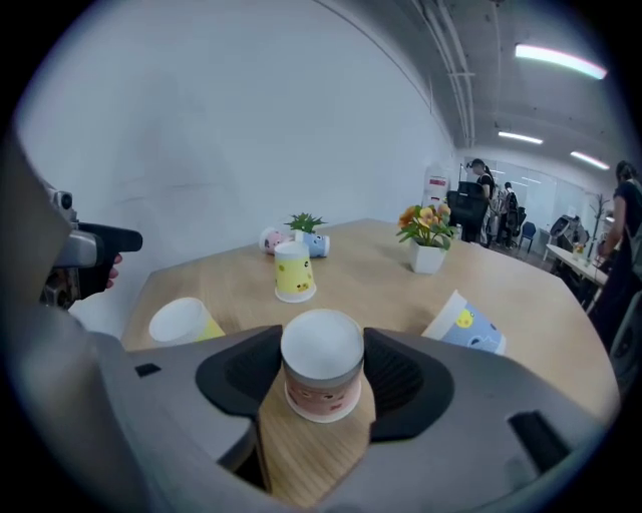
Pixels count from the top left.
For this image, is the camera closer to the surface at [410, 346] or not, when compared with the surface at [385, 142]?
yes
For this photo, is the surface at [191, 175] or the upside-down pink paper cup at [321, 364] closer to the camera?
the upside-down pink paper cup at [321, 364]
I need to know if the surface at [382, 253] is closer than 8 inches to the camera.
no
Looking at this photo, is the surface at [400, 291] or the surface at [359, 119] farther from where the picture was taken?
the surface at [359, 119]
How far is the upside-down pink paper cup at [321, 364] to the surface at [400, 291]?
9 inches
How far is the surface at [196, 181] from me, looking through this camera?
14 inches
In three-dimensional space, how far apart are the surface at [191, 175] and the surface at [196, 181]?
1 inch
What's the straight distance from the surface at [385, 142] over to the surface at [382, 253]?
38 inches
